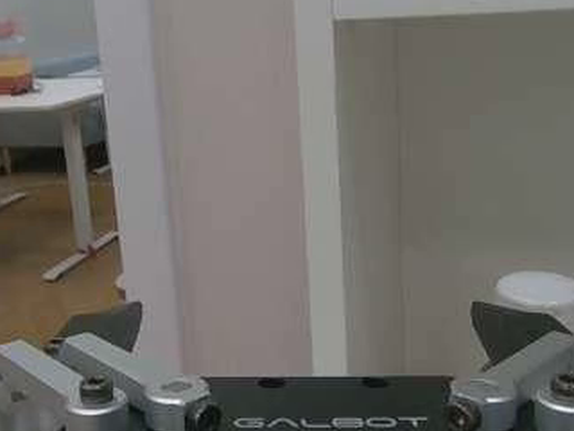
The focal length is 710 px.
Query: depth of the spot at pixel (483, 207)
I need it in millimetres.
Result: 559 mm
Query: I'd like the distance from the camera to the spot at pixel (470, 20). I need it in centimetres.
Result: 51.8 cm
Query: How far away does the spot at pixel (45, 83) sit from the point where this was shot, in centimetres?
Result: 342.3 cm
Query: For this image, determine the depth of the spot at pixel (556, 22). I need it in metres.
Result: 0.504 m
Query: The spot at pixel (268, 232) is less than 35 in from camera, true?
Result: yes
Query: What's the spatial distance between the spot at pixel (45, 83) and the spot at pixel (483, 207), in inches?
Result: 127.3 in
